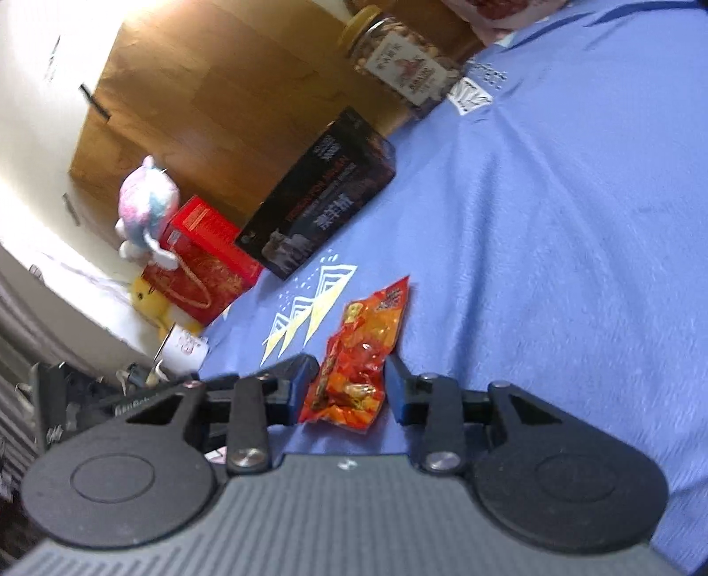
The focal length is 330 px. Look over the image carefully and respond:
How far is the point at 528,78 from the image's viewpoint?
0.191 m

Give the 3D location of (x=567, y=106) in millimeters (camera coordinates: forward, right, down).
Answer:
(143, 134, -106)

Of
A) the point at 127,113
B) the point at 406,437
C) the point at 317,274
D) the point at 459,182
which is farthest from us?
the point at 127,113

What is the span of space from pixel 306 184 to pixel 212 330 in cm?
41.2

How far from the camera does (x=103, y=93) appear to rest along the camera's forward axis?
0.453 meters

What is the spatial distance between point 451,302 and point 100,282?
1.008 meters

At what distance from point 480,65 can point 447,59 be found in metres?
0.060

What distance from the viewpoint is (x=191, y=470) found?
0.158 feet

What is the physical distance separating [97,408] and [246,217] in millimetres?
563

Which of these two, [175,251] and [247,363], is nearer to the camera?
[247,363]

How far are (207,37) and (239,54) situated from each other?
6.8 centimetres

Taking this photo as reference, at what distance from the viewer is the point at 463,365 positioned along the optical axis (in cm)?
12.9

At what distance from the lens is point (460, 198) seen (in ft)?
0.618

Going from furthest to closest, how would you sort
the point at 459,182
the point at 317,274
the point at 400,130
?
the point at 400,130 → the point at 317,274 → the point at 459,182

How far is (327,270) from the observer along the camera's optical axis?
31.0cm

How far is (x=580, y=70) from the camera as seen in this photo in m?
0.142

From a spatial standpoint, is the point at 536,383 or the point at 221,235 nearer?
the point at 536,383

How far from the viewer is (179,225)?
1.714 ft

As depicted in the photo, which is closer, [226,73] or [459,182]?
[459,182]

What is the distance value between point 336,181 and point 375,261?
5.10 inches

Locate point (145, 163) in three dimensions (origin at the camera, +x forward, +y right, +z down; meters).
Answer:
(0.527, -0.385, -0.233)

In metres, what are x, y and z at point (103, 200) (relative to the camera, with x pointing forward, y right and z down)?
(0.628, -0.583, -0.202)

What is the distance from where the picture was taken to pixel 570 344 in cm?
9.3
